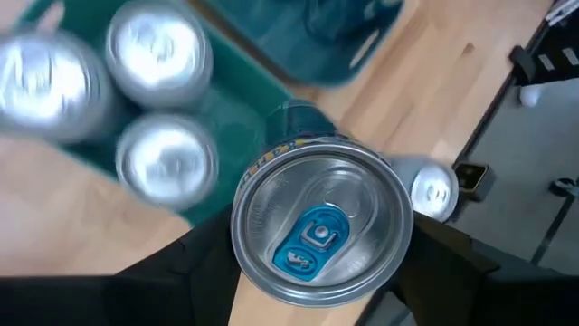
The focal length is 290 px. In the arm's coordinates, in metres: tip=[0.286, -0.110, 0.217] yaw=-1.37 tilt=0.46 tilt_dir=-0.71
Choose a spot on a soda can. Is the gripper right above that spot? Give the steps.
Soda can: pixel (167, 159)
Where the gripper would land: (319, 216)
Error right in the image ≈ -0.056 m
Error up in the image ≈ 0.017 m
Image right, in the arm's axes = (cos(yaw), sin(yaw)) = (cos(-1.37), sin(-1.37)) = (0.199, -0.980)
Image up, in the arm's axes = (-sin(yaw), cos(yaw)) = (0.980, 0.199)
Move = error right * image right + error up * image up = -0.056 * (0.199, -0.980) + 0.017 * (0.980, 0.199) = (0.006, 0.058) m
Goal = tip + move = (0.286, -0.110) + (0.006, 0.058) = (0.292, -0.052) m
Distance to move = sqrt(0.006^2 + 0.058^2) = 0.058 m
Lined up (within 0.02 m)? 0.058 >= 0.02, so no
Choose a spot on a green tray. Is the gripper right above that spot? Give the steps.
Green tray: pixel (246, 94)
Where the gripper would land: (319, 216)
Error right in the image ≈ 0.017 m (measured in the arm's xy plane; from this camera angle, the point appears left of the landing spot)
Error up in the image ≈ 0.077 m
Image right, in the arm's axes = (cos(yaw), sin(yaw)) = (cos(-1.37), sin(-1.37)) = (0.199, -0.980)
Image up, in the arm's axes = (-sin(yaw), cos(yaw)) = (0.980, 0.199)
Move = error right * image right + error up * image up = 0.017 * (0.199, -0.980) + 0.077 * (0.980, 0.199) = (0.079, -0.001) m
Goal = tip + move = (0.286, -0.110) + (0.079, -0.001) = (0.365, -0.111) m
Distance to move = sqrt(0.079^2 + (-0.001)^2) = 0.079 m
Lined up (within 0.02 m)? 0.079 >= 0.02, so no
